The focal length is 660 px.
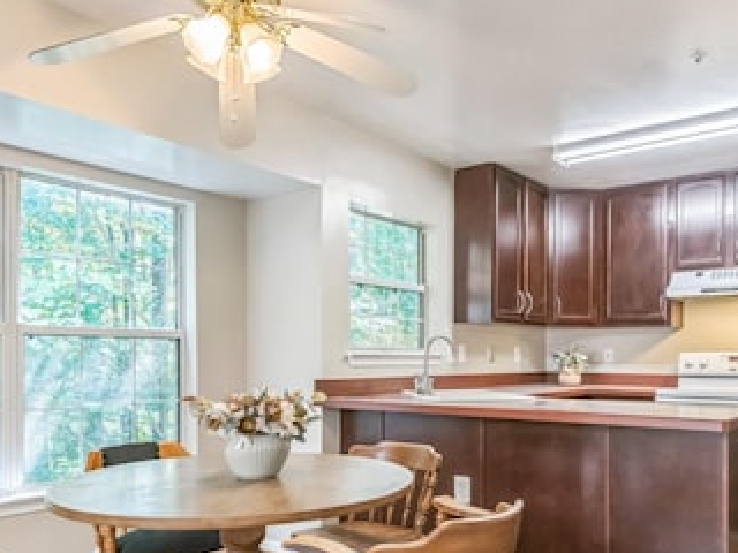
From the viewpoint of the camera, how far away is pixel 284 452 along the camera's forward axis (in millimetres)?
2068

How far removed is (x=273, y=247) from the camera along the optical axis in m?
4.04

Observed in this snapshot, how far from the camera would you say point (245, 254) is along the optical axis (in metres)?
4.16

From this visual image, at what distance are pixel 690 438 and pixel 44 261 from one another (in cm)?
308

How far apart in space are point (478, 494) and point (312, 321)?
134 centimetres

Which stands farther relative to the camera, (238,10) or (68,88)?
(68,88)

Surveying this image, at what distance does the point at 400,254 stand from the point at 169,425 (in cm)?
181

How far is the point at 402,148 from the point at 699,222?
2243 mm

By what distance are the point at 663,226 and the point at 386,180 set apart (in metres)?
2.18

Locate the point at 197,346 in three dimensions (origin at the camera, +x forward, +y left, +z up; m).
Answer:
(3.85, 0.98, -0.42)

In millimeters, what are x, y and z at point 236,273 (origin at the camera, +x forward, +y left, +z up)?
(4117, 794, 1)

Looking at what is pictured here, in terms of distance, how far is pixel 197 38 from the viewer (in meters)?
2.06

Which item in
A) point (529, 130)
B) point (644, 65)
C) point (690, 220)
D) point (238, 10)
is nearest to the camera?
point (238, 10)

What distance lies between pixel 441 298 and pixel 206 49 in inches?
111

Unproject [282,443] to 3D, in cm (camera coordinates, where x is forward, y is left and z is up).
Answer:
(203, 27, -53)

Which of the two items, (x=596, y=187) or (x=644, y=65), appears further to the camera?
(x=596, y=187)

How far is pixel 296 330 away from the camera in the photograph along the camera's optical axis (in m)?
3.83

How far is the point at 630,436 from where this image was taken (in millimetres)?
2624

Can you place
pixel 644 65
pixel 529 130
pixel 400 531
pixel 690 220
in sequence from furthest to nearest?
pixel 690 220, pixel 529 130, pixel 644 65, pixel 400 531

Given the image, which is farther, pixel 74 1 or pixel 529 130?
pixel 529 130

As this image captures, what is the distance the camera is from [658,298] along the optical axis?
189 inches

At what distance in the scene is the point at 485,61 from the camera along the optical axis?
122 inches

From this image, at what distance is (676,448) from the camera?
8.18 feet
